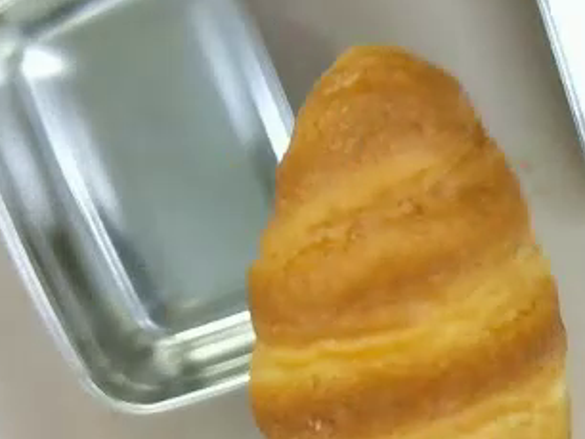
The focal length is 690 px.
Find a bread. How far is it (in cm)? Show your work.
Position in the image: (411, 411)
Opposite edges: (250, 374), (562, 368)
Span in the image = sqrt((562 - 250)^2 + (374 - 368)^2) = 312 px
True span: about 4.9 cm
Distance from the camera = focal length * true span / span in the image = 690 * 4.9 / 312 = 10.8 cm
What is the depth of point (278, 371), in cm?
10.6
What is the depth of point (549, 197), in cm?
31.8
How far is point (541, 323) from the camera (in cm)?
10.5
